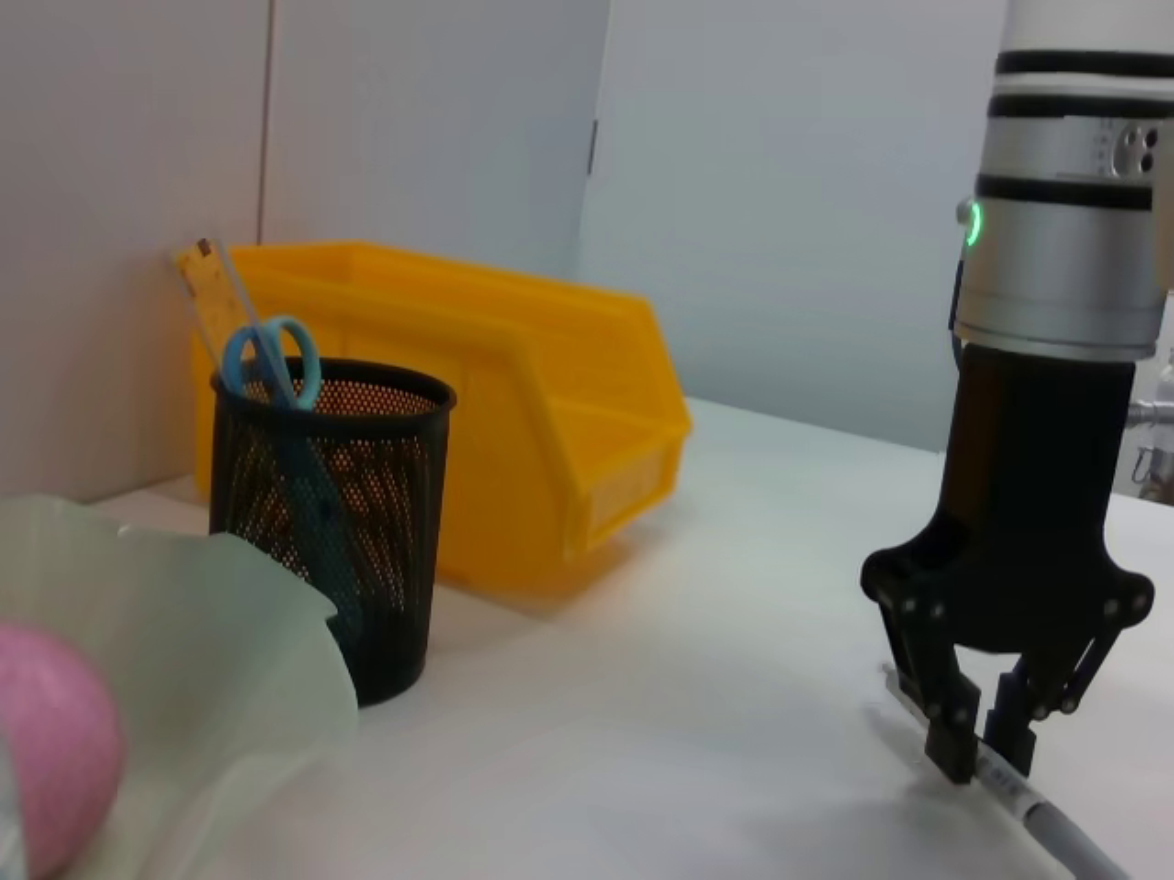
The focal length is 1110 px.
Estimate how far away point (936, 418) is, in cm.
92.1
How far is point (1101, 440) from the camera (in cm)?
31.7
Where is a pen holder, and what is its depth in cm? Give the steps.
Pixel: (332, 486)
Edge pixels: (209, 516), (437, 541)
Apparent span = √((437 - 209)² + (541 - 516)²) = 229 px
True span ≈ 7.6 cm
Depth = focal length × true span / apparent span = 1110 × 7.6 / 229 = 36.8 cm
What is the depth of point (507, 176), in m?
0.816
